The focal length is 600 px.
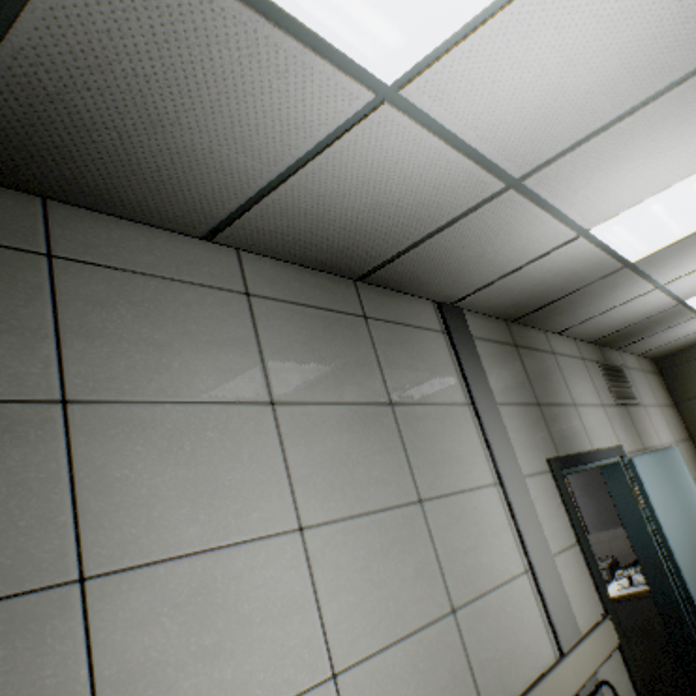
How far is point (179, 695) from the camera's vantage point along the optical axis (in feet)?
5.60

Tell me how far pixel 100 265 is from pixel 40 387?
50 cm

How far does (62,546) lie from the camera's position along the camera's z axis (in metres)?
1.64

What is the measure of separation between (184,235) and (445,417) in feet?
5.77

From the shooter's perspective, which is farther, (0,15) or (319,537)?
(319,537)

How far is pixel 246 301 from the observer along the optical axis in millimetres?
2542

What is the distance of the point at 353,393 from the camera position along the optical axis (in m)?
2.84

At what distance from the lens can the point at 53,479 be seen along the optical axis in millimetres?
1684

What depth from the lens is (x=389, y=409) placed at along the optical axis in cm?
300

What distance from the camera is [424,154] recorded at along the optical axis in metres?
2.29

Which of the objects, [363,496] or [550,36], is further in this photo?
[363,496]

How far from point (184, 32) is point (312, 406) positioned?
152cm

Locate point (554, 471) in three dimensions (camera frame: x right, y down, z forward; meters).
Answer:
(1.44, 0.84, 4.15)

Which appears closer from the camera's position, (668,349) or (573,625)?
(573,625)

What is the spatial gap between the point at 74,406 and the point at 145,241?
728 millimetres

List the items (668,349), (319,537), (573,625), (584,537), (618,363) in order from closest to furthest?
(319,537)
(573,625)
(584,537)
(618,363)
(668,349)

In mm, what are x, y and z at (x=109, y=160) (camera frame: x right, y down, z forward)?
(-744, -596, 1895)

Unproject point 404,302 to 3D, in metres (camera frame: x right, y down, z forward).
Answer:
(0.35, -0.28, 3.58)

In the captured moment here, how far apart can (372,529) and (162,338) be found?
1167 mm

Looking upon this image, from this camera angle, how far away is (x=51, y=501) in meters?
1.66

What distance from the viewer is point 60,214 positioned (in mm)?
2029

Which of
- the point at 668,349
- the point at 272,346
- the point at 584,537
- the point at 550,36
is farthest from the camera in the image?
the point at 668,349

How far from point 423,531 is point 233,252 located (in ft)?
5.01
